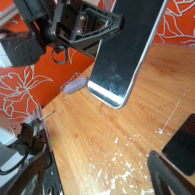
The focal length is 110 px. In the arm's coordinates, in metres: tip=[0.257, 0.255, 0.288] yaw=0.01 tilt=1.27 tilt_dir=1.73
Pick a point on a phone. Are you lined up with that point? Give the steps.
Phone: pixel (122, 59)
Going straight down, the gripper lands at: (143, 189)
Offset right in the picture ≈ 0.044 m, ignoring height (the point only appears left of the landing spot because of the viewpoint)
Offset up in the picture ≈ 0.107 m
Picture right, in the arm's axes = (cos(yaw), sin(yaw)) = (cos(0.01), sin(0.01)) = (1.000, 0.010)
Picture up, in the arm's axes = (-sin(yaw), cos(yaw)) = (-0.010, 1.000)
Move = offset right × picture right + offset up × picture up = 0.044 × (1.000, 0.010) + 0.107 × (-0.010, 1.000) = (0.043, 0.107) m
Goal = tip + move = (0.257, 0.255) + (0.043, 0.107) = (0.300, 0.362) m
Length of the move = √(0.043² + 0.107²) = 0.115 m
Lined up (within 0.02 m)? 0.115 ≥ 0.02, so no
